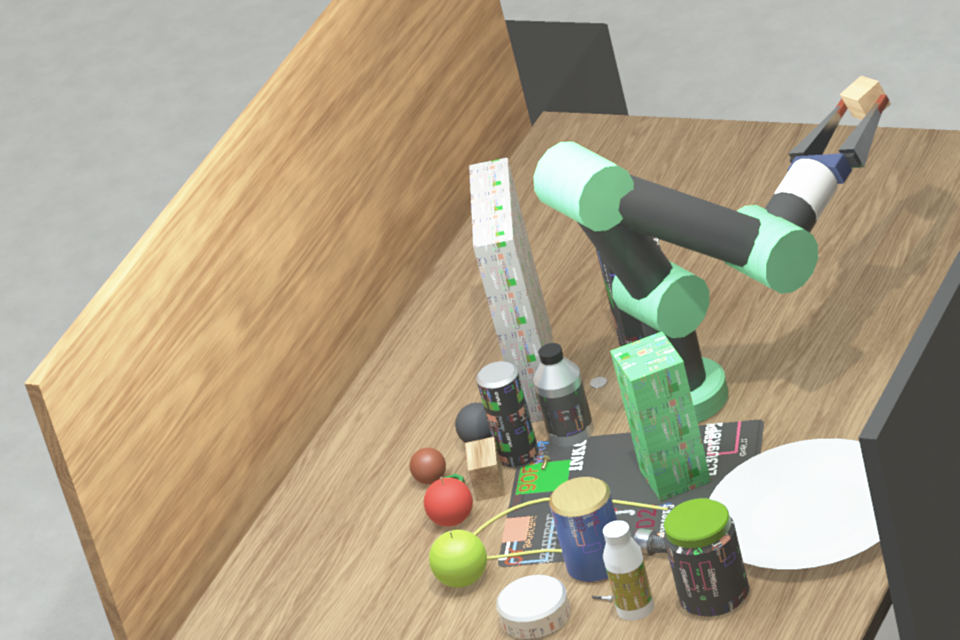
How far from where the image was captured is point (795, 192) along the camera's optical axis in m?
4.764

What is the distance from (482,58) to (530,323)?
0.707 meters

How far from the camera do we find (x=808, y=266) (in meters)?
4.734

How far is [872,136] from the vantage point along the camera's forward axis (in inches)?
190.66

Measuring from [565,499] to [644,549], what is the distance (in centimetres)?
12.1

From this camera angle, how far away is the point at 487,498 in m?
4.830

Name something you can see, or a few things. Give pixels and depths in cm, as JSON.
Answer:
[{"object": "ball", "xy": [427, 465], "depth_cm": 485.4}, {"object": "can", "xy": [507, 414], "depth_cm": 482.0}]

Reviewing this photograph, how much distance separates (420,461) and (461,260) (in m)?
0.510

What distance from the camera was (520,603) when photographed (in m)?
4.587

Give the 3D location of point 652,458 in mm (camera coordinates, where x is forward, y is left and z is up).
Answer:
(4712, -210, -168)

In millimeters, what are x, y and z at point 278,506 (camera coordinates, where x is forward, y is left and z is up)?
(4917, 256, -237)

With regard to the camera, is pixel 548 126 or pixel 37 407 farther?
pixel 548 126

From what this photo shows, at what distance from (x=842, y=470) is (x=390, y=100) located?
89.8cm

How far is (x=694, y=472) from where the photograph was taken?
15.558 feet

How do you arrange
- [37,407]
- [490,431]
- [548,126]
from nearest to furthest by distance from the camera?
[37,407]
[490,431]
[548,126]

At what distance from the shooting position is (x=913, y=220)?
5131 mm

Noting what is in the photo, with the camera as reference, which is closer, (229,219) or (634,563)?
(634,563)

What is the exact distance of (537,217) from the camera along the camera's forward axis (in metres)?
5.341
